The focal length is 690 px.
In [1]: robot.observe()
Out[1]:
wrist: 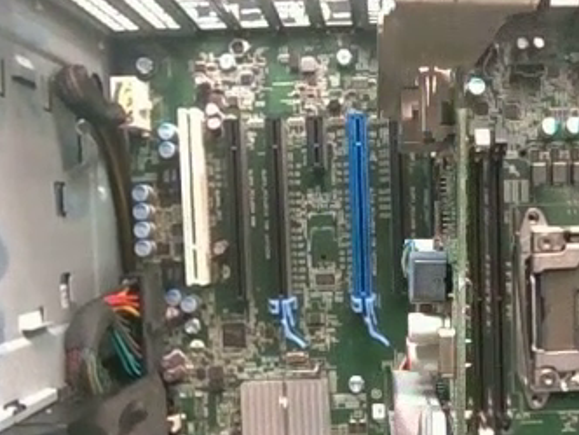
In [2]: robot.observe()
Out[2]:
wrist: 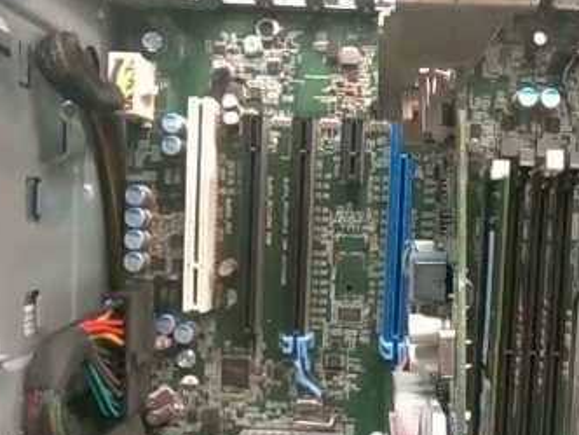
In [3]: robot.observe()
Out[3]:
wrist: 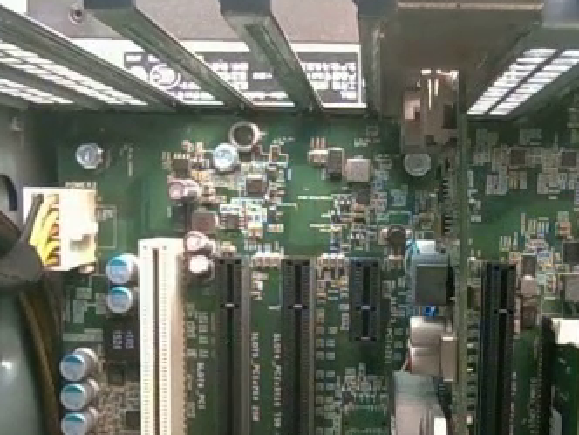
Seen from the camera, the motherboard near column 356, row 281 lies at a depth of 0.210 meters.
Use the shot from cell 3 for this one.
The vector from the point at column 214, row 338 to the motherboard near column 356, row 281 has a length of 0.048 meters.
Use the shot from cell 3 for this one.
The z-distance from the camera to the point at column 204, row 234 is 0.217 meters.
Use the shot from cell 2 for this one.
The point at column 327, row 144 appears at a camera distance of 0.291 meters.
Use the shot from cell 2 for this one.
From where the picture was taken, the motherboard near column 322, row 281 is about 0.291 meters away.
